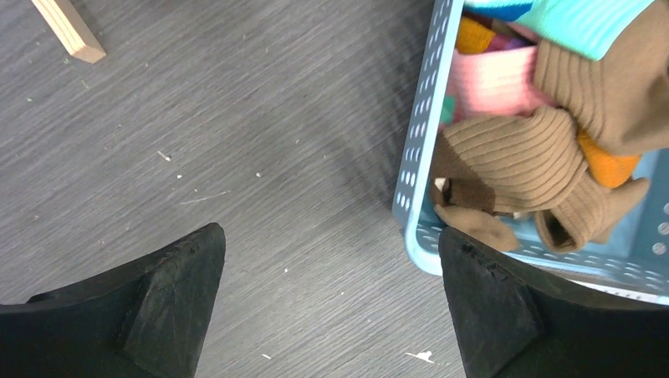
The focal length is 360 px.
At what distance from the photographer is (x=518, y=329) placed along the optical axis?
3.26 inches

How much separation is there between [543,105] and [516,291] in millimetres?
149

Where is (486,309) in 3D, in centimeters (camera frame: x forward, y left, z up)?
(10.1, -4.3, -3.4)

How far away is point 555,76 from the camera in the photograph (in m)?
0.190

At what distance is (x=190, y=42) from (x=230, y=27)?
0.029 m

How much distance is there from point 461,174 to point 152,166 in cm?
21.1

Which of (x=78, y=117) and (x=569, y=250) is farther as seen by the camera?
(x=78, y=117)

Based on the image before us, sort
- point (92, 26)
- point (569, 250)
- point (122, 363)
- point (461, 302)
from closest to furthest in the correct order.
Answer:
1. point (122, 363)
2. point (461, 302)
3. point (569, 250)
4. point (92, 26)

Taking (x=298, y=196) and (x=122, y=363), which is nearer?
(x=122, y=363)

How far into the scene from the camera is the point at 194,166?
0.254 m

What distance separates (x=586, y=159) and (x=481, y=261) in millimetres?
155

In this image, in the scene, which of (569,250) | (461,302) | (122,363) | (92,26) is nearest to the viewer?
(122,363)

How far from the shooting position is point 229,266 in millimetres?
264

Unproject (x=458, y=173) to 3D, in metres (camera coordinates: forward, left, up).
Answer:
(0.229, -0.079, 0.010)

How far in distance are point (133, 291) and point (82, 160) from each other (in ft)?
0.711

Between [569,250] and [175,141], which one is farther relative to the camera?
[175,141]

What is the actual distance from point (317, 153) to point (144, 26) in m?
0.145

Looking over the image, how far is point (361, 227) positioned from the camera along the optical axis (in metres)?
0.265

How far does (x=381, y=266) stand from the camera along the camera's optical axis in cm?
26.9

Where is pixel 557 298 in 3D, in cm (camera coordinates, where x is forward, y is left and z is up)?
(7.1, -4.4, -2.2)

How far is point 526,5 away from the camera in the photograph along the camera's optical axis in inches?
7.43

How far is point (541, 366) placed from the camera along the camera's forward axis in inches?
2.92

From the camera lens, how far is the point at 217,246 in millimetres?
138
